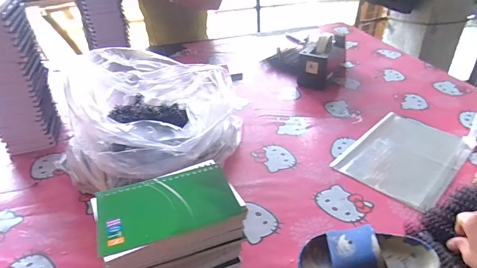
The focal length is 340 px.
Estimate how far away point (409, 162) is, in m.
0.645
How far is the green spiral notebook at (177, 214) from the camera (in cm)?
33.1
